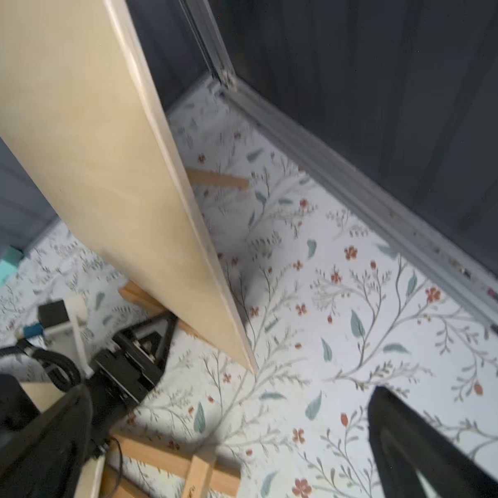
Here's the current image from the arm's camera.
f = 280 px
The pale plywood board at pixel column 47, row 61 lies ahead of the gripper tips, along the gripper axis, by 10.9 centimeters.
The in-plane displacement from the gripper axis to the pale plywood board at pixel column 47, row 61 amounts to 10.0 centimeters left and 10.3 centimeters up.
